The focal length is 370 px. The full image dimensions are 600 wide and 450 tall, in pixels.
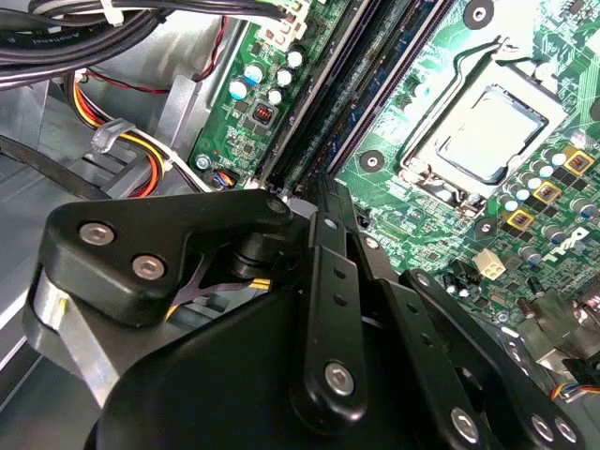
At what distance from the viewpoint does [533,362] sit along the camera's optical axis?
224 millimetres

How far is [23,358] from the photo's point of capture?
150 mm

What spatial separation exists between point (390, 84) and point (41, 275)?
0.477 ft

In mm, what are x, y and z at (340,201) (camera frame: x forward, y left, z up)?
(152, -17, 9)

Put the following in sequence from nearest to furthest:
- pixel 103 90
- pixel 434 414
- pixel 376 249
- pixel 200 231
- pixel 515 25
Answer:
pixel 434 414 < pixel 200 231 < pixel 376 249 < pixel 515 25 < pixel 103 90

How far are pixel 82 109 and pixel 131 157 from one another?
47 millimetres

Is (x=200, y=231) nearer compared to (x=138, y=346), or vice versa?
(x=138, y=346)

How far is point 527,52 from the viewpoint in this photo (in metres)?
0.155

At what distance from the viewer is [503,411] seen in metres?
0.085

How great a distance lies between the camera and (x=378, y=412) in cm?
7.0

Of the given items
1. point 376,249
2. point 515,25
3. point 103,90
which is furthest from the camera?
point 103,90

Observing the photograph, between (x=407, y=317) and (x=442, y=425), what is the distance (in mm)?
29

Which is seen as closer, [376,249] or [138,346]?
[138,346]

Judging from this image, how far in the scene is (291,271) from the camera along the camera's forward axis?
0.382ft

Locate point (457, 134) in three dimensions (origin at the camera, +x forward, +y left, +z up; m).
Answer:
(0.171, -0.073, 0.040)

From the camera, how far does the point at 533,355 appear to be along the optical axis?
221 millimetres

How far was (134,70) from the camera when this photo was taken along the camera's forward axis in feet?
0.600

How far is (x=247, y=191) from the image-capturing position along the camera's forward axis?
0.385ft

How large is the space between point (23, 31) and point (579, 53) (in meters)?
0.205

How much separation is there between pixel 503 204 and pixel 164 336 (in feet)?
0.580

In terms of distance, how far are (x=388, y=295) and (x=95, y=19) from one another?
0.117 metres

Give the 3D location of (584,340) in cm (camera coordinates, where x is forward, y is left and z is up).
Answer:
(20.2, -15.7, -6.5)

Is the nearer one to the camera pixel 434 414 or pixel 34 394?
pixel 434 414
